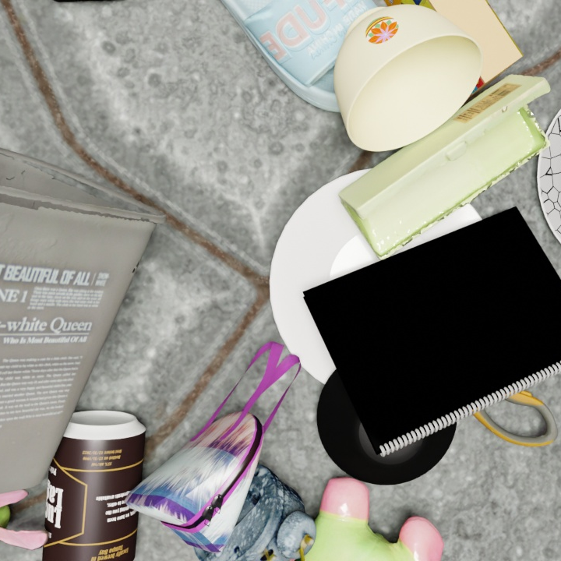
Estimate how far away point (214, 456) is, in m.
0.55
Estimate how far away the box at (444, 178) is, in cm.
61.0
